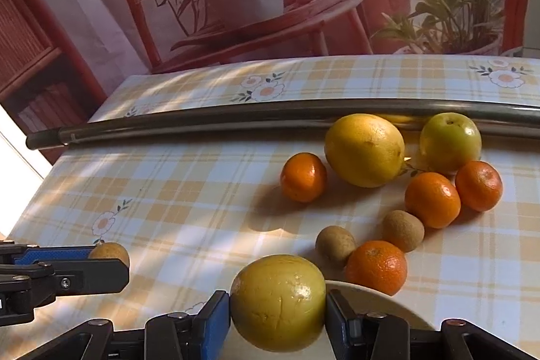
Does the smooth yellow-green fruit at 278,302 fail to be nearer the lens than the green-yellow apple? no
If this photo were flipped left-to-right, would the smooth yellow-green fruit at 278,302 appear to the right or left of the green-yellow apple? right
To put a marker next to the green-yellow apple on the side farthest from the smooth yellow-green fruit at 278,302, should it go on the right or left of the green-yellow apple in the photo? right
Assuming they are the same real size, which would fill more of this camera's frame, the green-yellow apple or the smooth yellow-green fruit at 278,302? the smooth yellow-green fruit
